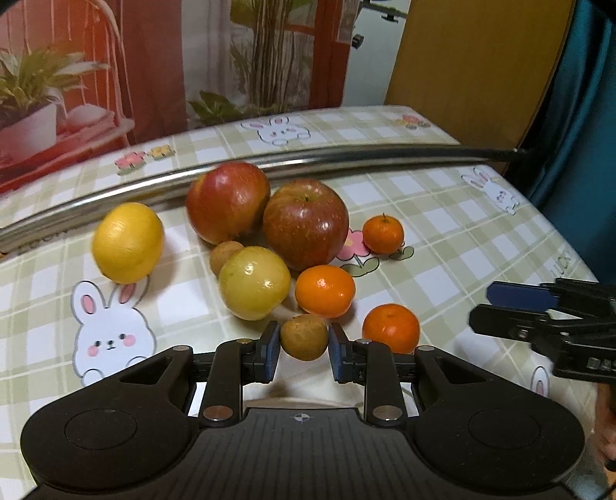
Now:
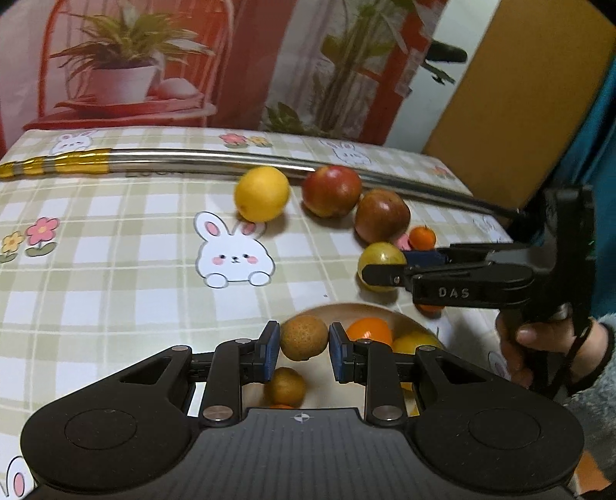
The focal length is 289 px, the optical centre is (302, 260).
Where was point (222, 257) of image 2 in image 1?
[98, 344]
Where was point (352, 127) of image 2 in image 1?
[297, 94]
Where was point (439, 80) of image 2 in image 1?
[390, 18]
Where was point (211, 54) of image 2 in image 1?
[106, 67]
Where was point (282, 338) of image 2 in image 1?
on the gripper
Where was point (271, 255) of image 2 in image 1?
[152, 326]
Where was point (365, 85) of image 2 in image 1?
[298, 43]
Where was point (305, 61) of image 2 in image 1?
[216, 37]
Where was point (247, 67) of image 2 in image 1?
[151, 66]
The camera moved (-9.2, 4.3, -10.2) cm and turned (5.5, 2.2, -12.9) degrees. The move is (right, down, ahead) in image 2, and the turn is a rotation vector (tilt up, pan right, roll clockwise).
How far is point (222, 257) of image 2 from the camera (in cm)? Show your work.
In image 1: (98, 344)
Lens distortion: too large to triangulate
Depth ~ 25.4 cm
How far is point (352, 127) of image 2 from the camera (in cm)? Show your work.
In image 1: (297, 94)
Lens distortion: too large to triangulate
Depth ~ 72.0 cm
